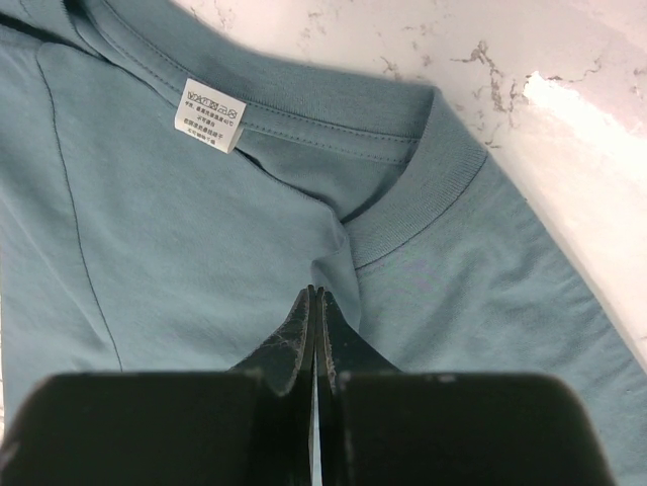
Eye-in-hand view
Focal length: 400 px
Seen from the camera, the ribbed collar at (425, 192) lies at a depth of 0.151 m.
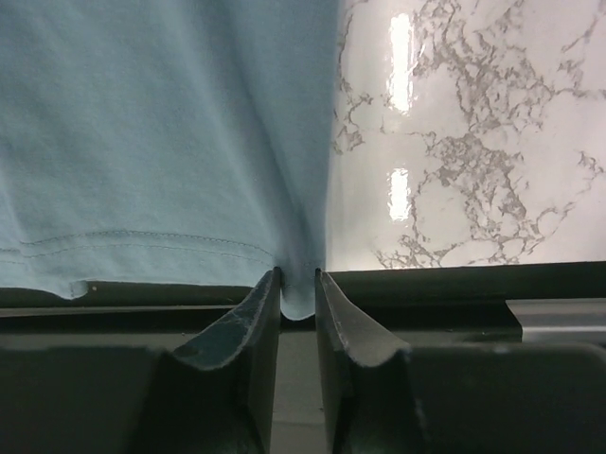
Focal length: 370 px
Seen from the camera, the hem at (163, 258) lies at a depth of 0.166 m.
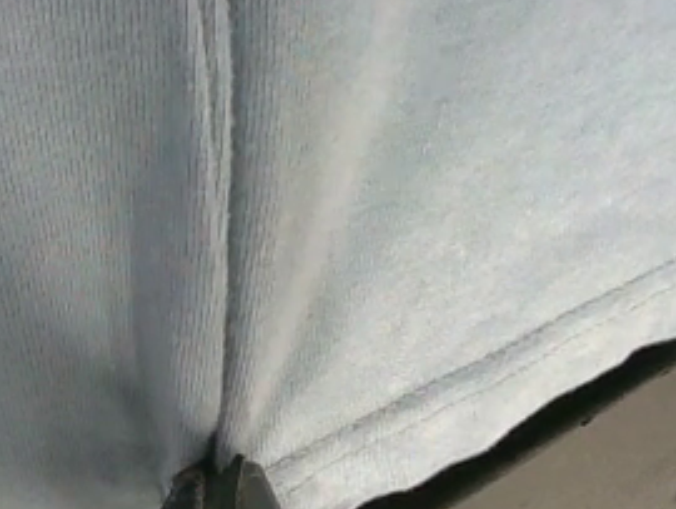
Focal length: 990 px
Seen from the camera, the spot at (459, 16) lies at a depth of 0.128 m.
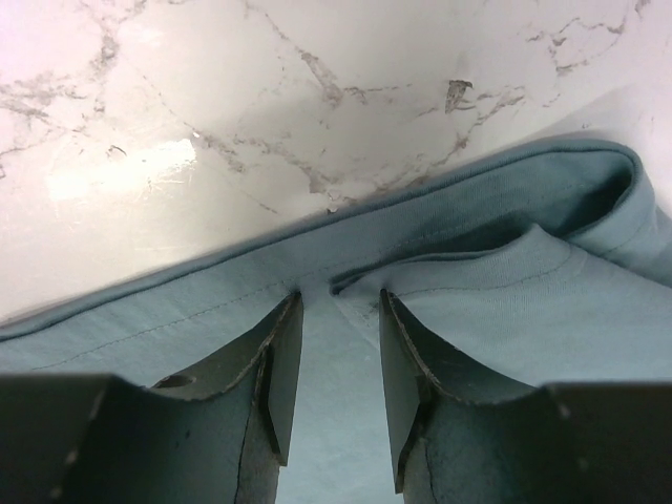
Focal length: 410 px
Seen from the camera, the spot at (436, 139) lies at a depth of 0.123 m.
